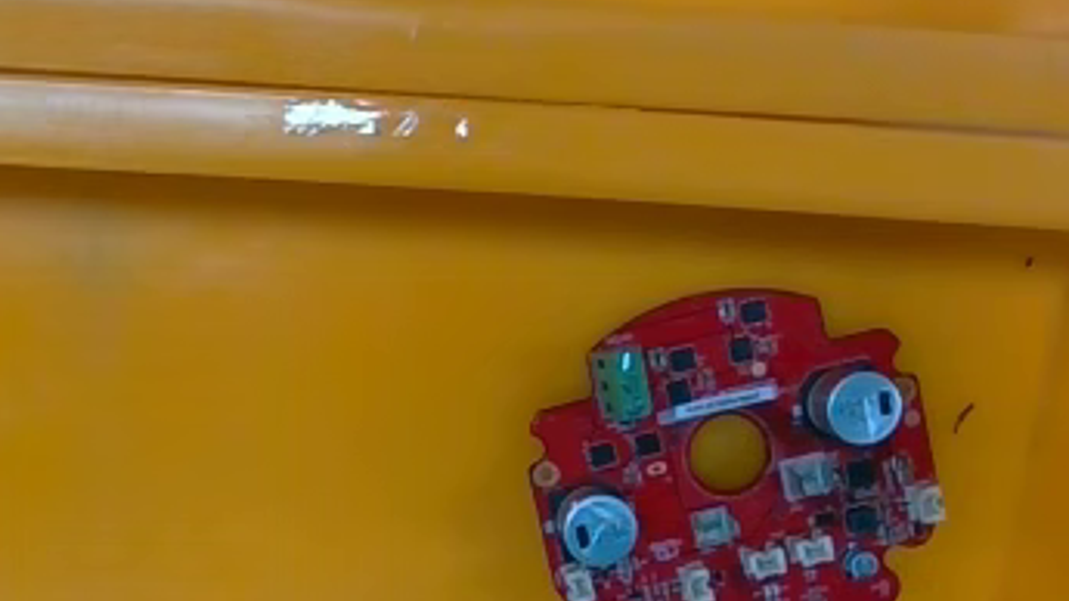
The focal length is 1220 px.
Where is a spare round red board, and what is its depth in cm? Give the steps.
Position in the image: (735, 484)
Edges: (543, 528), (930, 442)
Apparent span = sqrt((930 - 543)^2 + (528 - 442)^2) = 396 px
Real span: about 9.1 cm
Depth = focal length * real span / apparent span = 1220 * 9.1 / 396 = 28.0 cm
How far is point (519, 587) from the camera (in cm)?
29.7
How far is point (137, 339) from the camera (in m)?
0.281
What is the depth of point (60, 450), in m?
0.289
